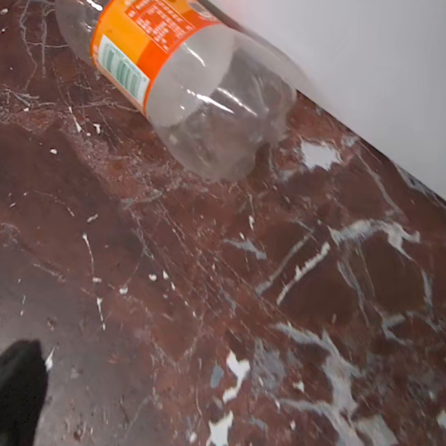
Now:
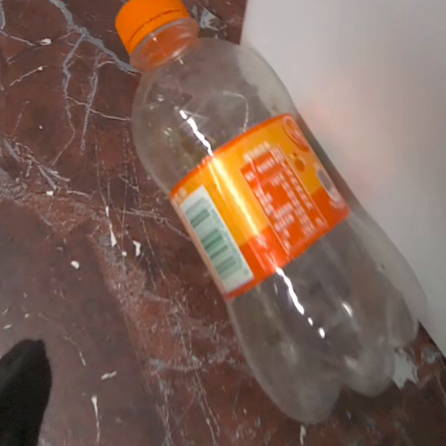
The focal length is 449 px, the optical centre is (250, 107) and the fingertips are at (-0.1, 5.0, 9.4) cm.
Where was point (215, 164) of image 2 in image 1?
[107, 15]
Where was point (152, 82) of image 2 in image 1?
out of view
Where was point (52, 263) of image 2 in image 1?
[37, 155]
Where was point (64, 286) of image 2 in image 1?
[48, 167]
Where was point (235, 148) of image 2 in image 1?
[118, 0]
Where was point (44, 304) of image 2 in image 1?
[36, 183]
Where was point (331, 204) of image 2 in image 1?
[200, 18]
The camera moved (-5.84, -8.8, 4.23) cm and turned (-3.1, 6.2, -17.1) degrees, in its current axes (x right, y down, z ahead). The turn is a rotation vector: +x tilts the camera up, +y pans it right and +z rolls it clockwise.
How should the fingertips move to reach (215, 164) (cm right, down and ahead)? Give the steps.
In image 1: (107, 15)
Lens distortion: small
Corrected for the turn = (107, 15) rotated by (3.1, -6.2, 17.1) degrees = (89, -62)
Parallax in y = -62 − 164 = -226 px
Pixels from centre = -62 − 107 = -169 px
Depth = (focal length × move down − pixels from centre × move ahead) / parallax = (449 × (-8.8) − (-169) × 4.23) / (-226) = (-3951.2 − (-714.87)) / (-226) = -3236.33 / (-226) = 14.3 cm
Right of the camera = (x − centre x) × depth / focal length = (215 − 250) × 14.3 / 449 = -1.1 cm
Down from the camera = (y − centre y) × depth / focal length = (164 − 107) × 14.3 / 449 = 1.8 cm
Offset = (right, down, depth) − fingertips = (-1.1, 1.8, 14.3) − (-0.1, 5.0, 9.4) = (-1.0, -3.2, 4.9) cm
Between the fingers? no
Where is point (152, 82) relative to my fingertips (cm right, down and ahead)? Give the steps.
In image 1: out of view, so can't triangulate
Estimated depth ≈ 17.1 cm
Right of the camera = (x − centre x) × depth / focal length = (152 − 250) × 17.1 / 449 = -3.7 cm
Down from the camera = (y − centre y) × depth / focal length = (82 − 107) × 17.1 / 449 = -1.0 cm
Offset = (right, down, depth) − fingertips = (-3.7, -1.0, 17.1) − (-0.1, 5.0, 9.4) = (-3.6, -6.0, 7.7) cm
Between the fingers? no
